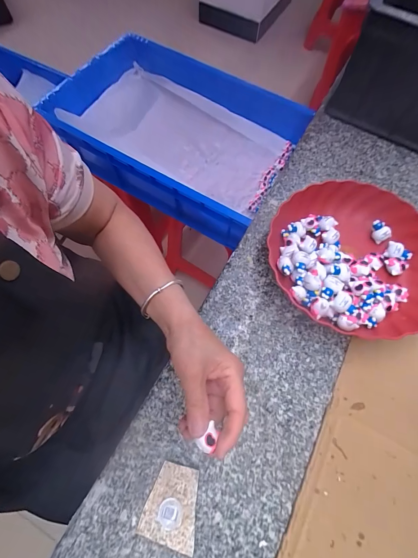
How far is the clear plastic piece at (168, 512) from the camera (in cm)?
29.5
